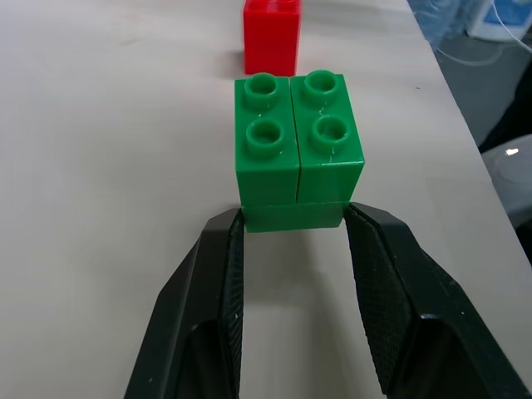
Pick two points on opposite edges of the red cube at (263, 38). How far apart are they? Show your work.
Actual size ≈ 2.8 cm
Edge pixels: (244, 38), (298, 38)
Size in the image = 298 - 244 = 54 px
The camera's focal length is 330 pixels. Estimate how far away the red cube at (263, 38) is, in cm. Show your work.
Depth = focal length * actual size / size in the image = 330 * 2.8 / 54 = 17.1 cm
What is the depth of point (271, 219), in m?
0.109
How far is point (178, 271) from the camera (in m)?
0.075
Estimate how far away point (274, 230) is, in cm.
11.7
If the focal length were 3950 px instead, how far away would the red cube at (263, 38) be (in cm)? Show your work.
Depth = focal length * actual size / size in the image = 3950 * 2.8 / 54 = 204.8 cm
